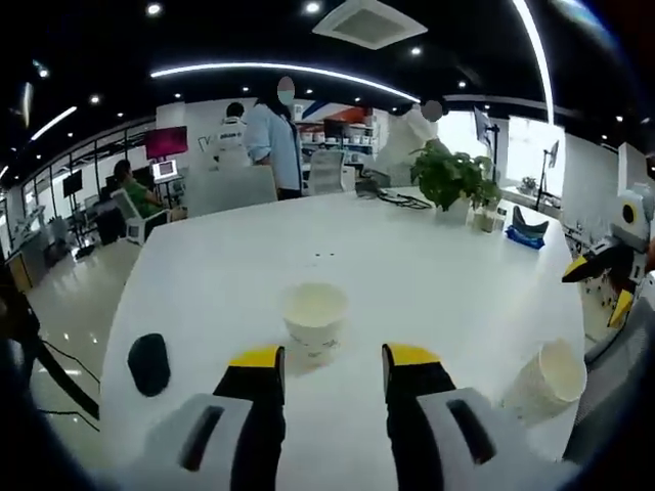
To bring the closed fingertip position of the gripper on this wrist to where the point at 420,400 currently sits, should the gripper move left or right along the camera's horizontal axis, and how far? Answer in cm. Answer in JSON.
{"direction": "right", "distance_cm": 3.1}

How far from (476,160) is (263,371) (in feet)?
2.955

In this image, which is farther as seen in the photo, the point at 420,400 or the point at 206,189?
the point at 206,189

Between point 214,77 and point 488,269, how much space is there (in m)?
4.847

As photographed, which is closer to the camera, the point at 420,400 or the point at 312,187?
the point at 420,400

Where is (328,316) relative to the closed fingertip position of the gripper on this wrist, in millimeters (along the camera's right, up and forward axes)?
(-1, -20, 84)

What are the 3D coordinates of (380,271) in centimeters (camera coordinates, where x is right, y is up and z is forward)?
(9.9, -5.3, 43.7)

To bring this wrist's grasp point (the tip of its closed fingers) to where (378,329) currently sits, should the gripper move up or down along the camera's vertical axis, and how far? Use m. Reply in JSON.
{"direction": "down", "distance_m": 0.070}

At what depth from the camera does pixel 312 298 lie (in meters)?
0.235

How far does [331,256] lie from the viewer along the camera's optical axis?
49.7cm

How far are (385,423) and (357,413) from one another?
0.104 feet

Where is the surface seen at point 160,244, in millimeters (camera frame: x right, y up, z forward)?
(-564, 3, 549)

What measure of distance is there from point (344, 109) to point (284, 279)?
6.240 meters

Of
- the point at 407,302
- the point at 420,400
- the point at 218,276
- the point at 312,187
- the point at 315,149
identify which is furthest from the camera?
the point at 315,149

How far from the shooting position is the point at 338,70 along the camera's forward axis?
3.275 metres

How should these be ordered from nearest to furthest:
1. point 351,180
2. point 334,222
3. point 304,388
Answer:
point 304,388 → point 334,222 → point 351,180

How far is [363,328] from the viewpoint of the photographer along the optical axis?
293 mm

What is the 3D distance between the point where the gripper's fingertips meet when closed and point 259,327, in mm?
207

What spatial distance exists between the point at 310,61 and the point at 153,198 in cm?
354.2

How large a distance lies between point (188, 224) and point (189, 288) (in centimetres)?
48.7

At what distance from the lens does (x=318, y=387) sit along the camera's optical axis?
0.680 feet

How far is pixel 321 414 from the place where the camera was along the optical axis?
17.4 cm

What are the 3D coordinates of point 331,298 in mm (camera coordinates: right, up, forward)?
(-1, -58, 234)

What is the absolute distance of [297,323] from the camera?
0.646 feet

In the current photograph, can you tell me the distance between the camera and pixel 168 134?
1.709m

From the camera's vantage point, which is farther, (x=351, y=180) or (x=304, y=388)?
(x=351, y=180)

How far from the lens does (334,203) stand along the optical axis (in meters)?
0.963
